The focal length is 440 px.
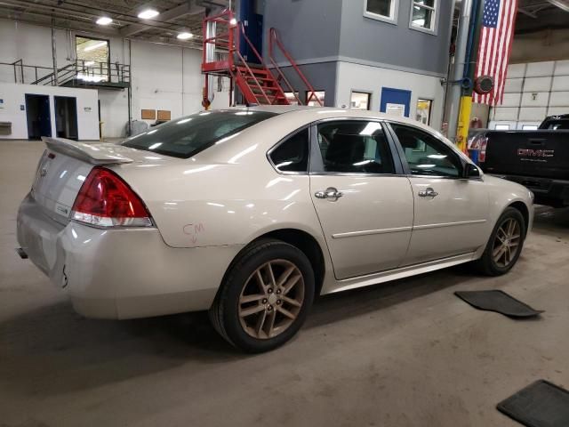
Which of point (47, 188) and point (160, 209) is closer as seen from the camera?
point (160, 209)

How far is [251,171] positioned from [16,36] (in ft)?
80.5

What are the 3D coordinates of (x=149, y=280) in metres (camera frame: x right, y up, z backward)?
(-0.67, -0.34, -2.20)

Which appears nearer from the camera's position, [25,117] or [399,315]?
[399,315]

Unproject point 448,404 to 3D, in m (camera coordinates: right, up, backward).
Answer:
(0.86, -1.00, -2.30)

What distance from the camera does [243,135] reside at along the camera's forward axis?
8.75 ft

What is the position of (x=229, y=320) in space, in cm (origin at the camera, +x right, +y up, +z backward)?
(-31, -61, -249)

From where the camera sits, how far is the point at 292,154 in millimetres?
2775

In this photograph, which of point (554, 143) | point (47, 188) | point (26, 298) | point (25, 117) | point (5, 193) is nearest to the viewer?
point (47, 188)

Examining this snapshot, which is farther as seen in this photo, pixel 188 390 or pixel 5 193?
pixel 5 193

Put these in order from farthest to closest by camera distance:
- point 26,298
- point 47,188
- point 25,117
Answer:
point 25,117, point 26,298, point 47,188

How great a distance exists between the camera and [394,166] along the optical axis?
10.7 ft

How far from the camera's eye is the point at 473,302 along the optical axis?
364cm

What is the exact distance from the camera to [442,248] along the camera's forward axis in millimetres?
3650

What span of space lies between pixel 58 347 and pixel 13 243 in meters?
2.62

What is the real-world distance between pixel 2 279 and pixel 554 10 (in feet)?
57.9

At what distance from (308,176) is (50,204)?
1515mm

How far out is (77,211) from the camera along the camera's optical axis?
2.21 metres

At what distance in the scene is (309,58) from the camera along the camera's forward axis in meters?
9.16

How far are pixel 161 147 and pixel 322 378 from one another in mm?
1762

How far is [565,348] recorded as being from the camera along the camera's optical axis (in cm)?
297

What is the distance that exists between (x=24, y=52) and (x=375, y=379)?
2528 centimetres

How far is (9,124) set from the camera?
2030 centimetres
